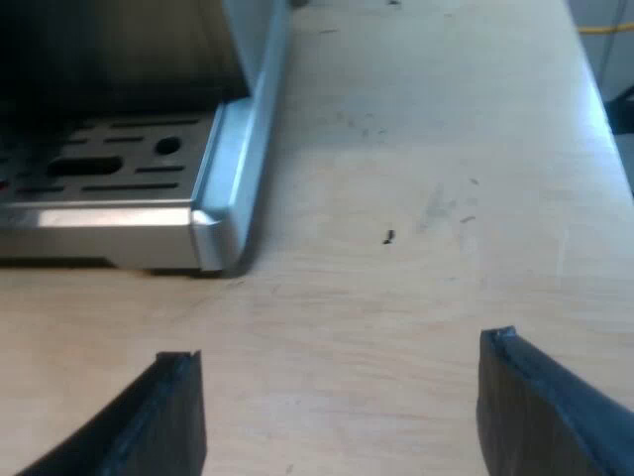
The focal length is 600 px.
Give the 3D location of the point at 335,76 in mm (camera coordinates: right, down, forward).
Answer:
(8, -153, 539)

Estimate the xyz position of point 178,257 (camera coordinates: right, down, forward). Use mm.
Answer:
(-96, 5, 394)

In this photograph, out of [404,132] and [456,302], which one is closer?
[456,302]

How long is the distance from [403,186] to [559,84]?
16.4cm

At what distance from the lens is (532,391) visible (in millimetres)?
92

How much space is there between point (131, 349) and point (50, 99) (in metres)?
0.216

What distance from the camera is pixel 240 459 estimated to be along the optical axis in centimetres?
33.0

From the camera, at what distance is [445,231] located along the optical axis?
412mm

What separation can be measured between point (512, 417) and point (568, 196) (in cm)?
34.9

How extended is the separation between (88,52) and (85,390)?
23.4cm

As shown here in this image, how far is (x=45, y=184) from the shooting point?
1.338 ft

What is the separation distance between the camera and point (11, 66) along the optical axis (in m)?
0.447

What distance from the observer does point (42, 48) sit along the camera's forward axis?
432 millimetres

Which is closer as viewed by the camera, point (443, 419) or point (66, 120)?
point (443, 419)

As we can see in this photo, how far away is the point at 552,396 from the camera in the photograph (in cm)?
8.8

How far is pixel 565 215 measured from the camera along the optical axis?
1.335 ft

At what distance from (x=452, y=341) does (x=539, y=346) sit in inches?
1.92

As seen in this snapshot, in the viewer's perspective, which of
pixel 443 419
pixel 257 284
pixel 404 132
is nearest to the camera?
pixel 443 419

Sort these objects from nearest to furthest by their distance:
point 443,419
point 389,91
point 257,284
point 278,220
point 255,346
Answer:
1. point 443,419
2. point 255,346
3. point 257,284
4. point 278,220
5. point 389,91

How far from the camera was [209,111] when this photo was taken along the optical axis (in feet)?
1.434

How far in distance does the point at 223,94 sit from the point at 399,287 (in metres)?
0.193

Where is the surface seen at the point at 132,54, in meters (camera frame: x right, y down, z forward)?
(-0.136, -0.137, 0.428)

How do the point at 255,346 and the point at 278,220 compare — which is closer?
the point at 255,346
